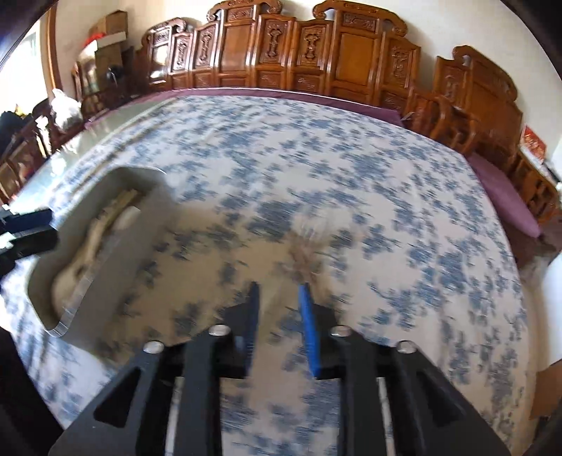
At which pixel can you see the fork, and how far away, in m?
[305,252], 0.213 m

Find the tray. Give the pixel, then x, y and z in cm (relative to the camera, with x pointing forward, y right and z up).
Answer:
[123, 273], at (16.3, -14.7, -3.5)

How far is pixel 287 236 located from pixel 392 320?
5.31 inches

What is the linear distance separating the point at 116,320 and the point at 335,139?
0.441m

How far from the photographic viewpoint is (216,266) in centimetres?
20.0

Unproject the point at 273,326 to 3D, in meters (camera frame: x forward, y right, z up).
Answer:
(0.166, -0.005, -0.074)

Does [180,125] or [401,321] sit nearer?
[401,321]

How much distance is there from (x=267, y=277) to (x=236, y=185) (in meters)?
0.140

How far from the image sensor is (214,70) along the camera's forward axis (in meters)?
1.051

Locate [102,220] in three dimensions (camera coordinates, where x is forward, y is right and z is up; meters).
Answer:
(0.213, -0.233, 0.022)

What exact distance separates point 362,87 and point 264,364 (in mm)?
1253

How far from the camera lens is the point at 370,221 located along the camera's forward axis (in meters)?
0.244

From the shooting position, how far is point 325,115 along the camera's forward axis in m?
0.466

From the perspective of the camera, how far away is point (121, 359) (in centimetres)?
13.1

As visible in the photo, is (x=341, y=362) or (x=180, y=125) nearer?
(x=341, y=362)

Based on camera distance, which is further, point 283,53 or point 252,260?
point 283,53

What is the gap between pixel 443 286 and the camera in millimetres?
188

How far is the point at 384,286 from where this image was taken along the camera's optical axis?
19.1 centimetres

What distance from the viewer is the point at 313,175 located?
294 millimetres
